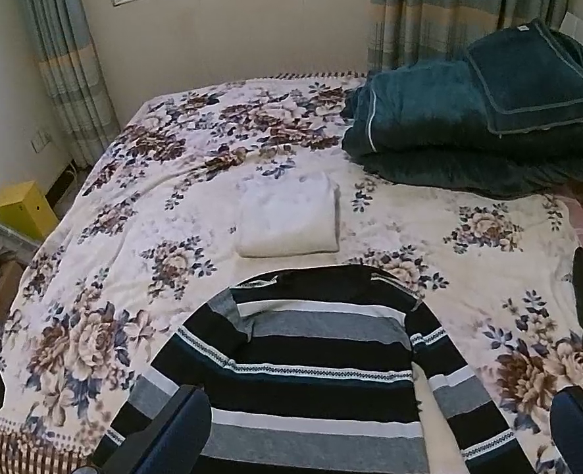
Answer this for the image: pixel 481,201 closer to the camera than pixel 300,59?
(A) No
(B) Yes
B
Answer this for the image: pixel 232,222 closer to the camera than pixel 182,118?
(A) Yes
(B) No
A
Answer this for the image: pixel 431,367 closer to the camera than pixel 470,139?
(A) No
(B) Yes
B
What's the camera's distance to pixel 411,153?
(A) 1.039 m
(B) 0.616 m
(C) 0.365 m
A
What's the length of the vector from pixel 411,153 to pixel 182,118?
(A) 1.913 m
(B) 0.900 m
(C) 4.066 m
(D) 0.423 m
B
What is the direct line distance between pixel 481,201 and pixel 232,222?
(A) 0.652 m
(B) 0.080 m
(C) 0.323 m
(D) 0.160 m
A
